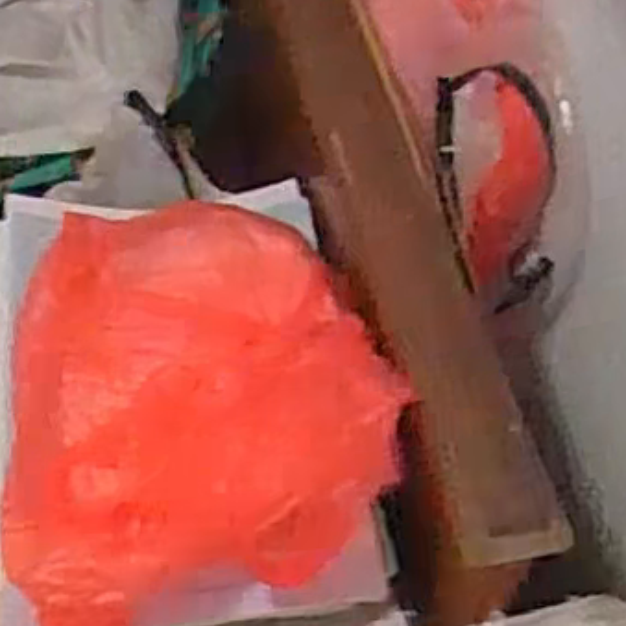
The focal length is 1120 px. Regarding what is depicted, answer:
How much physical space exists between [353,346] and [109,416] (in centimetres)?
14.5

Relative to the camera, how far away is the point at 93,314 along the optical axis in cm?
66.0

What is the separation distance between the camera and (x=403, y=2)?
76.8 centimetres

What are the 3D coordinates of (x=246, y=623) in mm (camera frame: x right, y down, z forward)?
(-38, 173, 630)

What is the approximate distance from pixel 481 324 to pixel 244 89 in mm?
250

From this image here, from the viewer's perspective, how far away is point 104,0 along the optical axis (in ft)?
2.855

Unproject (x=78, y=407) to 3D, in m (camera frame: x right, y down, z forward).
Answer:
(-0.135, 0.054, 0.634)

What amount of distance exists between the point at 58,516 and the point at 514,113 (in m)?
0.398

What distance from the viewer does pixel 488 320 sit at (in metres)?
0.841

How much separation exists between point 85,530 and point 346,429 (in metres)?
0.145

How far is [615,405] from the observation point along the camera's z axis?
0.852m

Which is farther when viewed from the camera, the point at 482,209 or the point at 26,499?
the point at 482,209

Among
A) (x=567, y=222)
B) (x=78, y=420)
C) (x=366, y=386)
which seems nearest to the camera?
(x=366, y=386)

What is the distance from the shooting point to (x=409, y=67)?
0.802m

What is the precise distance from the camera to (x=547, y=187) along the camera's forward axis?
0.783 meters

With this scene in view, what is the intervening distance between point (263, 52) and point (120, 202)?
16.2cm

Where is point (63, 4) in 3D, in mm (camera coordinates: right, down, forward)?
(-195, -242, 859)

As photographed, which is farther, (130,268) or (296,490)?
(130,268)

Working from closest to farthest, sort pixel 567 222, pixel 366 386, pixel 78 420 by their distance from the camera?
pixel 366 386, pixel 78 420, pixel 567 222

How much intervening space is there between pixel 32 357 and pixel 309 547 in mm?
201

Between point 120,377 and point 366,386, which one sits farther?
point 120,377

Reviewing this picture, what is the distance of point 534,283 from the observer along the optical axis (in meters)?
0.824

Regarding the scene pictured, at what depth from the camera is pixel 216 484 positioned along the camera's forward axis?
1.912ft
